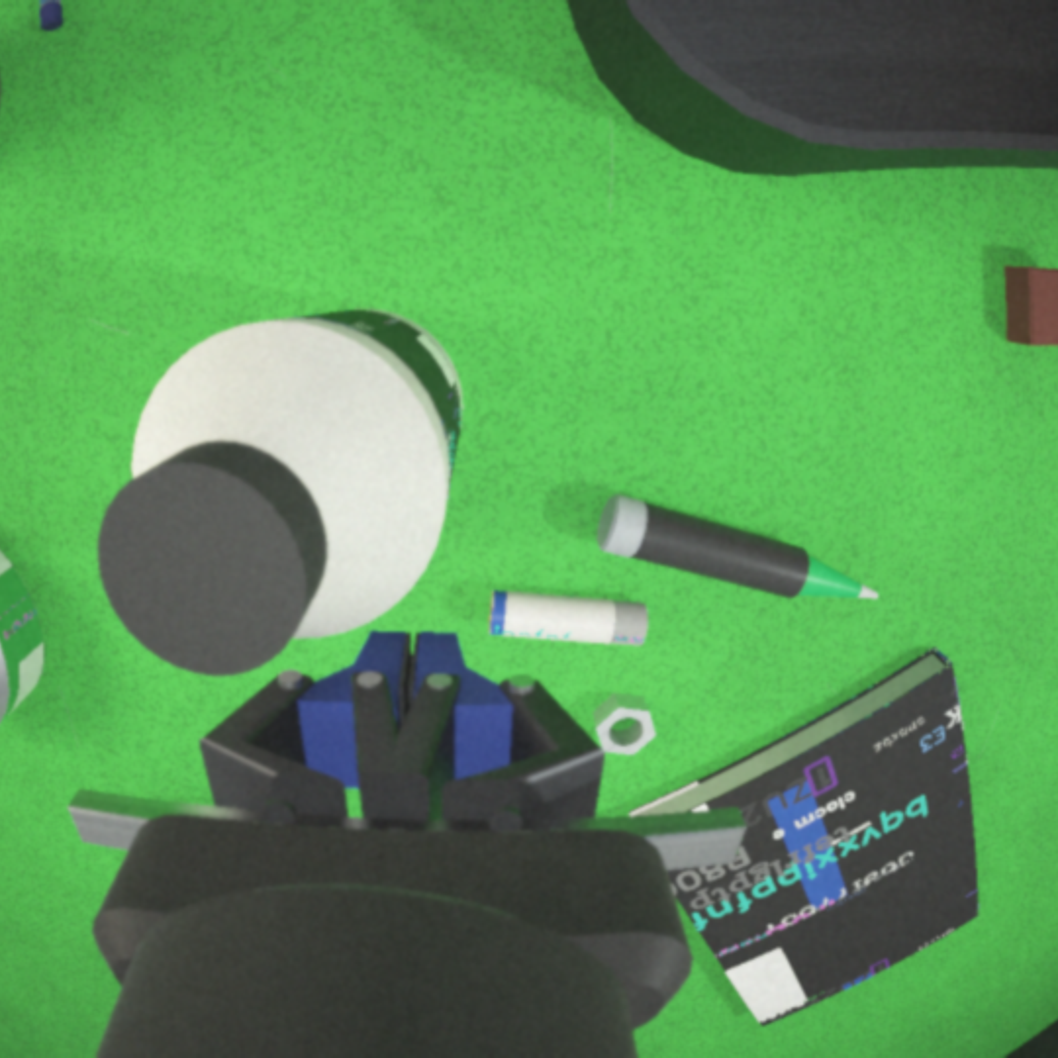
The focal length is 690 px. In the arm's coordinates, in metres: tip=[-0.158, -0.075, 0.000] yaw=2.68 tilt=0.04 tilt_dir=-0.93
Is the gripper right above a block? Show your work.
Block: pixel (1037, 306)
Spot straight below the gripper: (436, 552)
Offset right in the image ≈ 0.202 m
Offset up in the image ≈ 0.098 m
Image right, in the arm's axes = (cos(yaw), sin(yaw)) = (cos(2.68), sin(2.68)) = (-0.895, 0.445)
Image up, in the arm's axes = (-sin(yaw), cos(yaw)) = (-0.445, -0.895)
Move = offset right × image right + offset up × image up = 0.202 × (-0.895, 0.445) + 0.098 × (-0.445, -0.895) = (-0.224, 0.002) m
Target = tip + move = (-0.158, -0.075) + (-0.224, 0.002) = (-0.382, -0.073) m
Distance to move = √((-0.224)² + 0.002²) = 0.224 m
Lined up (within 0.02 m)? 0.224 ≥ 0.02, so no
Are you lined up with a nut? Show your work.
Nut: pixel (629, 733)
Spot straight below the gripper: (436, 552)
Offset right in the image ≈ 0.071 m
Offset up in the image ≈ -0.068 m
Image right, in the arm's axes = (cos(yaw), sin(yaw)) = (cos(2.68), sin(2.68)) = (-0.895, 0.445)
Image up, in the arm's axes = (-sin(yaw), cos(yaw)) = (-0.445, -0.895)
Move = offset right × image right + offset up × image up = 0.071 × (-0.895, 0.445) + (-0.068) × (-0.445, -0.895) = (-0.033, 0.092) m
Target = tip + move = (-0.158, -0.075) + (-0.033, 0.092) = (-0.191, 0.017) m
Distance to move = √((-0.033)² + 0.092²) = 0.098 m
Lined up (within 0.02 m)? 0.098 ≥ 0.02, so no
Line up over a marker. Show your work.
Marker: pixel (718, 551)
Spot straight below the gripper: (436, 552)
Offset right in the image ≈ 0.086 m
Offset up in the image ≈ 0.009 m
Image right, in the arm's axes = (cos(yaw), sin(yaw)) = (cos(2.68), sin(2.68)) = (-0.895, 0.445)
Image up, in the arm's axes = (-sin(yaw), cos(yaw)) = (-0.445, -0.895)
Move = offset right × image right + offset up × image up = 0.086 × (-0.895, 0.445) + 0.009 × (-0.445, -0.895) = (-0.081, 0.030) m
Target = tip + move = (-0.158, -0.075) + (-0.081, 0.030) = (-0.239, -0.045) m
Distance to move = √((-0.081)² + 0.030²) = 0.086 m
Lined up already (within 0.02 m)? 0.086 ≥ 0.02, so no
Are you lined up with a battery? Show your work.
Battery: pixel (567, 618)
Spot straight below the gripper: (436, 552)
Offset right in the image ≈ 0.042 m
Offset up in the image ≈ -0.016 m
Image right, in the arm's axes = (cos(yaw), sin(yaw)) = (cos(2.68), sin(2.68)) = (-0.895, 0.445)
Image up, in the arm's axes = (-sin(yaw), cos(yaw)) = (-0.445, -0.895)
Move = offset right × image right + offset up × image up = 0.042 × (-0.895, 0.445) + (-0.016) × (-0.445, -0.895) = (-0.030, 0.033) m
Target = tip + move = (-0.158, -0.075) + (-0.030, 0.033) = (-0.188, -0.042) m
Distance to move = √((-0.030)² + 0.033²) = 0.045 m
Lined up (within 0.02 m)? 0.045 ≥ 0.02, so no
